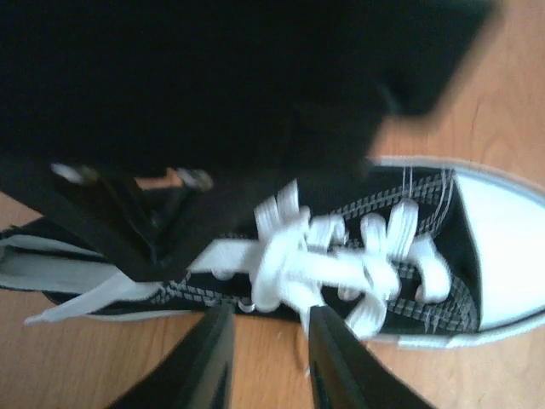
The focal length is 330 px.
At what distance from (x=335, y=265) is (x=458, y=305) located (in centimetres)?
5.5

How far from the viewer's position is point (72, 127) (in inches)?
1.91

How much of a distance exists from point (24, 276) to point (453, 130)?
22.9 centimetres

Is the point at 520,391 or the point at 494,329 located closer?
the point at 494,329

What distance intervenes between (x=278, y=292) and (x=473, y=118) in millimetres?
171

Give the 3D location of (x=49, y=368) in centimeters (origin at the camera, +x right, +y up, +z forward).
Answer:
(-11.4, -8.4, 17.0)

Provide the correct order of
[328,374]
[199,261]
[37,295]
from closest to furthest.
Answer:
[328,374], [199,261], [37,295]

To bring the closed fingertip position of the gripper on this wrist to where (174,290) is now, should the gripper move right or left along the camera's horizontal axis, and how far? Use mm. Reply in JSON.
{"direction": "left", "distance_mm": 38}

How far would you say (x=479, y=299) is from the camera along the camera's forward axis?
12.9 cm

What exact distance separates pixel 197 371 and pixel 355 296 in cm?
8.1

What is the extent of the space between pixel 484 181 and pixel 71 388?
225 mm

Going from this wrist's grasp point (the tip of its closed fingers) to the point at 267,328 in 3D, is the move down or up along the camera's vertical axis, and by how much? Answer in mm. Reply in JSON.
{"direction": "down", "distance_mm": 29}

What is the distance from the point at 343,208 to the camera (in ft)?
0.515

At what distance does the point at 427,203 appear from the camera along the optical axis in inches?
5.80

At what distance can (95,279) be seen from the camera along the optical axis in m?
0.136

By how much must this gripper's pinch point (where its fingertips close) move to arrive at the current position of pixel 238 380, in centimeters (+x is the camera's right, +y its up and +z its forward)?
(-1.6, -5.2, 7.0)

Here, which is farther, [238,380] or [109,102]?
[238,380]

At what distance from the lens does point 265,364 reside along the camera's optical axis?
167 mm

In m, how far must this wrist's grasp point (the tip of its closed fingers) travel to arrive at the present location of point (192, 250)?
0.032

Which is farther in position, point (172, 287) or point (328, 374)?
point (172, 287)

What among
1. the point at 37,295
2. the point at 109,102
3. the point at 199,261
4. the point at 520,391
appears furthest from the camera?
the point at 37,295

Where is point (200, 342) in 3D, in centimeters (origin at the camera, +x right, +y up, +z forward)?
(-1.5, -2.9, 7.1)

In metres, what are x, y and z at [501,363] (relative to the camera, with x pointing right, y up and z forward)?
(0.114, -0.077, 0.162)

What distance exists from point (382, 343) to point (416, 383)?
0.076ft

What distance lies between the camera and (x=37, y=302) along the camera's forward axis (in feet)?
0.592

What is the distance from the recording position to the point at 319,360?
0.075m

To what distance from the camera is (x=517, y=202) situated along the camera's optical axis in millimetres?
148
